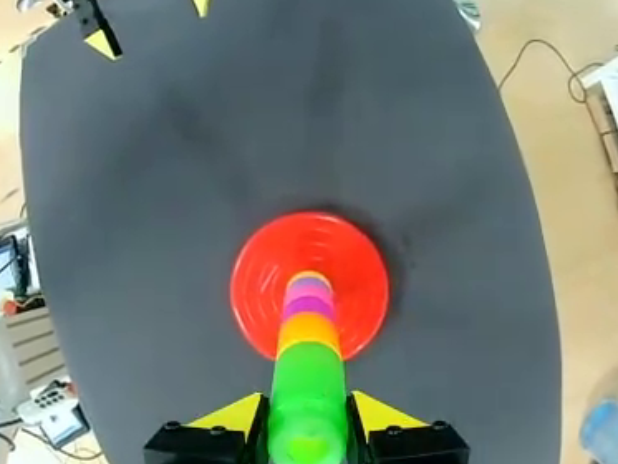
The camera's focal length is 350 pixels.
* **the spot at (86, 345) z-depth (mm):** 393
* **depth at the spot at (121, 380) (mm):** 388
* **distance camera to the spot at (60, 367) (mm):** 572
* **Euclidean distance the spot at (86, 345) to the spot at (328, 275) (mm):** 344
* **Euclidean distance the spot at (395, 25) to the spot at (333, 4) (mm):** 85
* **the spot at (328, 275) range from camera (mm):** 360
